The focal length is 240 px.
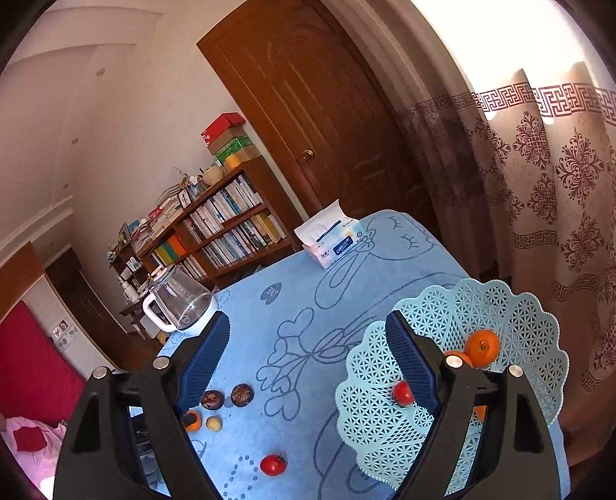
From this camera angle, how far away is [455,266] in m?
0.308

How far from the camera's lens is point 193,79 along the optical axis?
117.4 cm

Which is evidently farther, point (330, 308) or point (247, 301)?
point (247, 301)

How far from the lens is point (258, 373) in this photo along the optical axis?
0.346 metres

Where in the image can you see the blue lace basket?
[501, 308]

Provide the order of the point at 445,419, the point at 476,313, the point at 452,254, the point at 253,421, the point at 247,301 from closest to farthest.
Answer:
the point at 445,419 < the point at 476,313 < the point at 253,421 < the point at 247,301 < the point at 452,254

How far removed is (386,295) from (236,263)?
1403mm

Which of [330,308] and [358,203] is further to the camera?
[358,203]

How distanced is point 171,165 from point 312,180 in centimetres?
112.7

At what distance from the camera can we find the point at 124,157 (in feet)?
5.385

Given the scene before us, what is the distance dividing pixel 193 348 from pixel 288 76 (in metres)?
1.452

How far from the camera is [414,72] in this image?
59.6cm

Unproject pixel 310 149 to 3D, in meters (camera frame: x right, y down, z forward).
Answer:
(0.032, -0.604, 1.303)

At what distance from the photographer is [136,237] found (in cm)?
181.3

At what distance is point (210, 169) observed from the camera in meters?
1.298

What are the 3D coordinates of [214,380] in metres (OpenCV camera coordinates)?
(-0.175, 0.247, 0.381)

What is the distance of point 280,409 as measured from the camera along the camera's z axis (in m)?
0.265

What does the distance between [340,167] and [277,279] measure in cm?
95.4
